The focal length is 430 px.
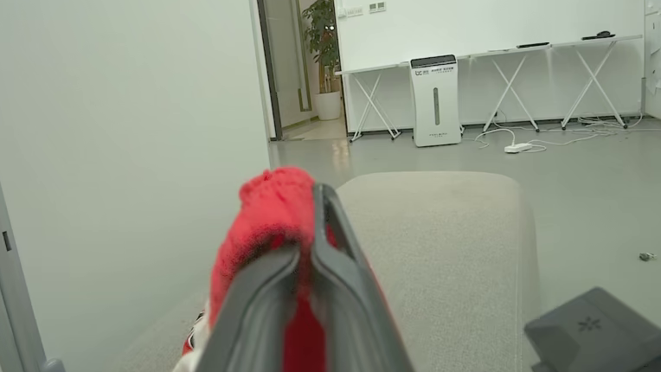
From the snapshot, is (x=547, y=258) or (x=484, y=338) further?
(x=547, y=258)

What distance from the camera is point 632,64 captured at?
310.6cm

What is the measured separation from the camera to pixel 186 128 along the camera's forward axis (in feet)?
3.636

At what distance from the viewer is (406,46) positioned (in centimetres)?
373.8

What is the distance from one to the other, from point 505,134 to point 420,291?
322.2 cm

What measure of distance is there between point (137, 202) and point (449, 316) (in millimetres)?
717

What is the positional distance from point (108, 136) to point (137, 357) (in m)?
0.507

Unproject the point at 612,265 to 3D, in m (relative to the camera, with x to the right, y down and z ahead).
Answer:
(0.873, 0.245, 1.382)

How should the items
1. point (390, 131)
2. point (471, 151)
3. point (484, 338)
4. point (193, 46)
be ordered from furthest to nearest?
1. point (390, 131)
2. point (471, 151)
3. point (193, 46)
4. point (484, 338)

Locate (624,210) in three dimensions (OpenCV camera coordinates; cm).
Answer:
(116.7, 9.8, 177.4)

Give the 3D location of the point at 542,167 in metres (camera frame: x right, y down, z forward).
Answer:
(1.178, -0.104, 2.461)

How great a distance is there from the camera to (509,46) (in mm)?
3418

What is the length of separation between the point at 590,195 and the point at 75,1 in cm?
209.0

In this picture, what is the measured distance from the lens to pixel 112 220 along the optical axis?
878 mm

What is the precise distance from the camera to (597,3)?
3.082 m

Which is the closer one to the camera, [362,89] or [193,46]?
[193,46]

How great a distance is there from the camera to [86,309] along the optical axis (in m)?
0.815

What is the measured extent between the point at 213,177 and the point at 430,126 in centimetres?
259.8

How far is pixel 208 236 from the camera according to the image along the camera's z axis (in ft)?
3.907

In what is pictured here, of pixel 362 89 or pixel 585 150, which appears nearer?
pixel 585 150

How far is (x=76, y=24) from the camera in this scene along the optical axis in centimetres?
79.0

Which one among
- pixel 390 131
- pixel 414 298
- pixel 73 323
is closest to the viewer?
pixel 414 298

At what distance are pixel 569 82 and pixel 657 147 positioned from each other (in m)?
0.938
